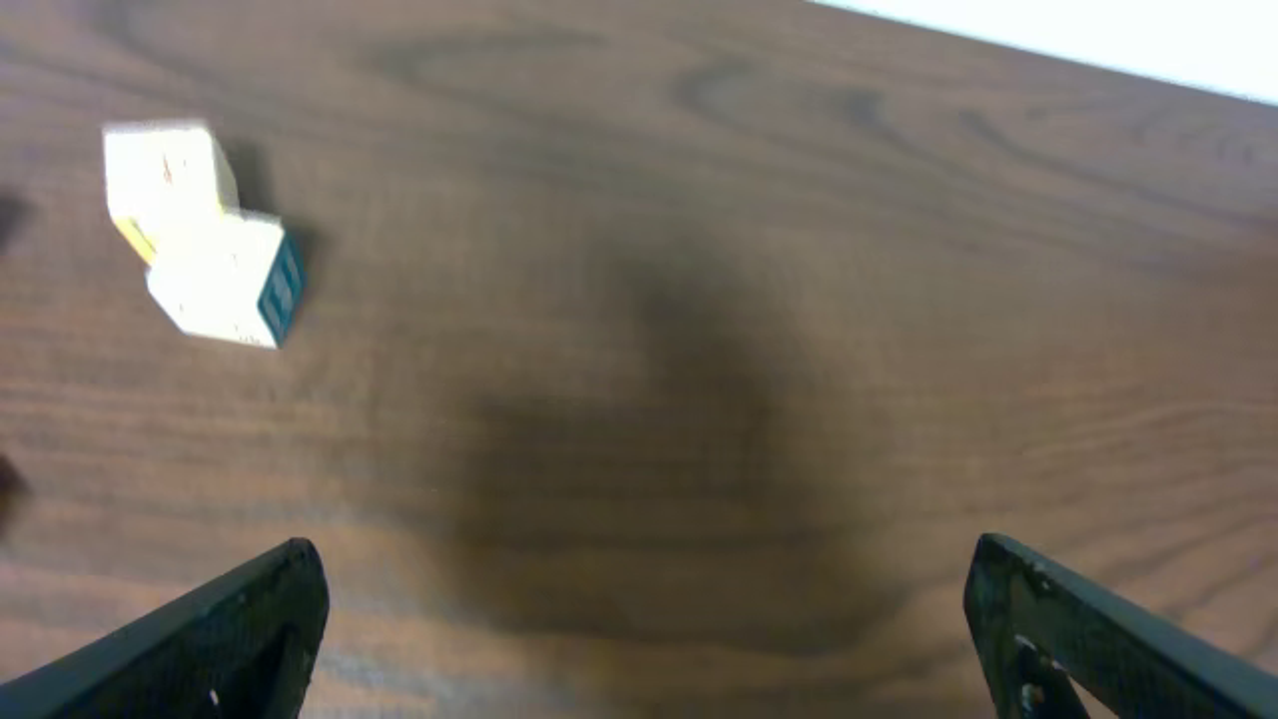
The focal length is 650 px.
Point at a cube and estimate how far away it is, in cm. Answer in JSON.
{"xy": [224, 276], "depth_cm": 19.3}
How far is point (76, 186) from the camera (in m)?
0.224
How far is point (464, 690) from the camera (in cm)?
19.1
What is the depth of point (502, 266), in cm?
25.1
